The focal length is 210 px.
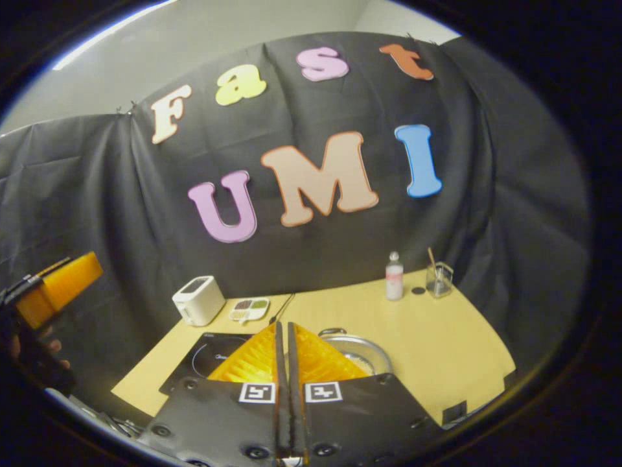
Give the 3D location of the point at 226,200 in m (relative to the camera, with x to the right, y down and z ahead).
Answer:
(-0.328, -0.151, 0.758)

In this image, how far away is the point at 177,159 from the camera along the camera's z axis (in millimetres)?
728

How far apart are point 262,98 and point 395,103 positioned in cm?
53.7

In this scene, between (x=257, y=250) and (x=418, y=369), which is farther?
(x=257, y=250)

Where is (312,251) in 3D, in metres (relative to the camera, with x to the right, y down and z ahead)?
(0.007, 0.082, 0.816)

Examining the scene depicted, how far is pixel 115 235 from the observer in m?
0.605

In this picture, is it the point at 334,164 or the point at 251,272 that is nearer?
the point at 334,164

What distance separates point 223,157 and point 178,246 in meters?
0.504

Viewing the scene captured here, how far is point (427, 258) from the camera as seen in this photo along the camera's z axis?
79.9cm

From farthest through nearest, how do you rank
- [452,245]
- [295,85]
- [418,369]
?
1. [452,245]
2. [295,85]
3. [418,369]

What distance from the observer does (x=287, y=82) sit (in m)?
0.636

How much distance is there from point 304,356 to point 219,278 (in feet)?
2.915

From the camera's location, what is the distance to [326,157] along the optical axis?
71.5cm

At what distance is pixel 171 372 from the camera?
14.68 inches

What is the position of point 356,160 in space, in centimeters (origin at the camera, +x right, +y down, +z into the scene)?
(17.4, -30.1, 71.1)

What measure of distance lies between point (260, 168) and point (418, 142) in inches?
25.05

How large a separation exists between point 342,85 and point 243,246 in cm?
86.6

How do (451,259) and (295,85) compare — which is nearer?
(295,85)

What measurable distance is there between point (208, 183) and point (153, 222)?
1.297ft

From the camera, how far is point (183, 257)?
0.838 m

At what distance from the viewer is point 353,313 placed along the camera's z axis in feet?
2.174

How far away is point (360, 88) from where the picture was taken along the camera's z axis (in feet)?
2.063

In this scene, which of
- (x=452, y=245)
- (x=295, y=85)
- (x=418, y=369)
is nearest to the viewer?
(x=418, y=369)
